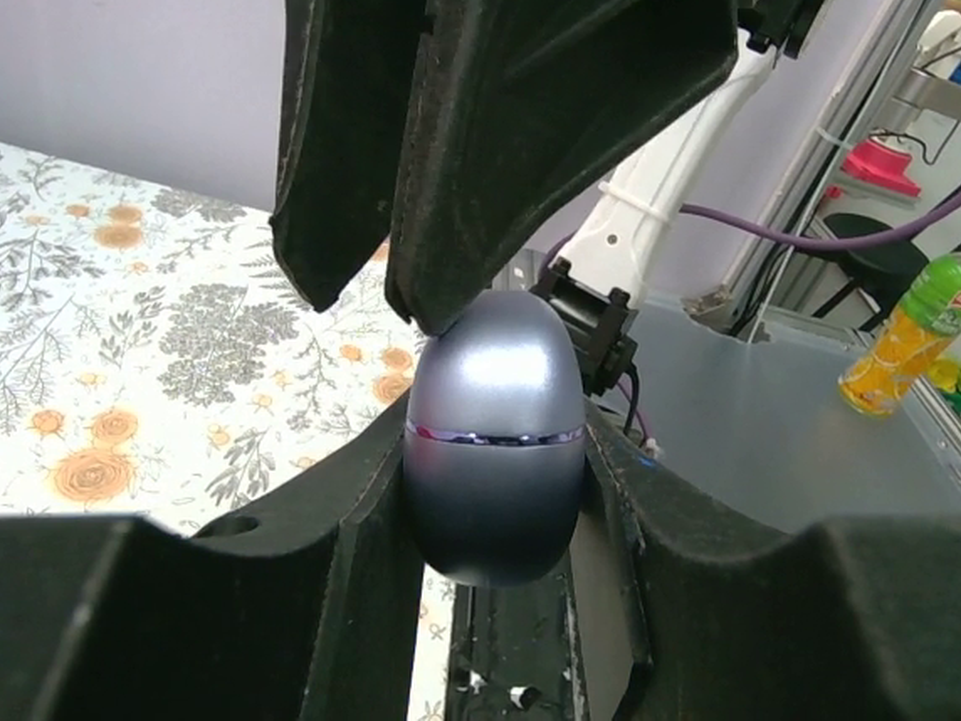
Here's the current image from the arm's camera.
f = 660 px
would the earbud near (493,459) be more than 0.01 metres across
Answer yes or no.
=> Yes.
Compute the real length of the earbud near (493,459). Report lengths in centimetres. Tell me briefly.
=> At full length, the earbud near (493,459) measures close to 4.6 centimetres.
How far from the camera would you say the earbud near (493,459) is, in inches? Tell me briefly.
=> The camera sees the earbud near (493,459) at a depth of 3.5 inches.
